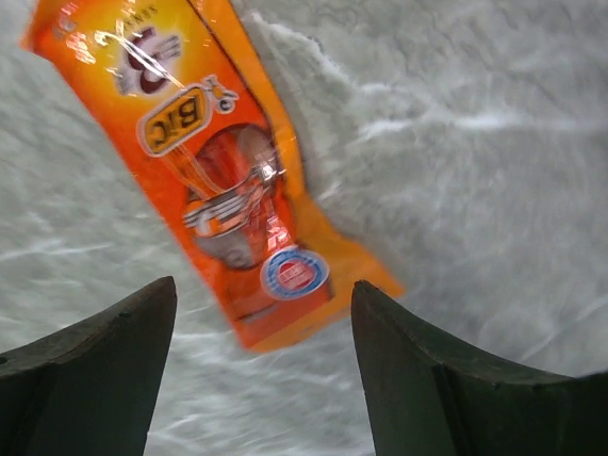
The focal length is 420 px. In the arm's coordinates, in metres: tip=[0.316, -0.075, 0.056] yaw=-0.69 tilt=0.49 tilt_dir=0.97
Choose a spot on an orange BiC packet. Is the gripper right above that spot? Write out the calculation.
Orange BiC packet: at (159, 60)
Where the gripper would land: (263, 268)
Error right in the picture ≈ -0.036 m
Error up in the picture ≈ 0.075 m
Picture right, in the arm's axes = (cos(yaw), sin(yaw)) = (cos(-0.69), sin(-0.69)) = (0.771, -0.637)
Picture up, in the arm's axes = (-sin(yaw), cos(yaw)) = (0.637, 0.771)
Move = error right * picture right + error up * picture up = -0.036 * (0.771, -0.637) + 0.075 * (0.637, 0.771) = (0.020, 0.081) m
Goal = tip + move = (0.316, -0.075) + (0.020, 0.081) = (0.336, 0.006) m
Length of the move = sqrt(0.020^2 + 0.081^2) = 0.083 m
Lined up (within 0.02 m)? 0.083 >= 0.02, so no
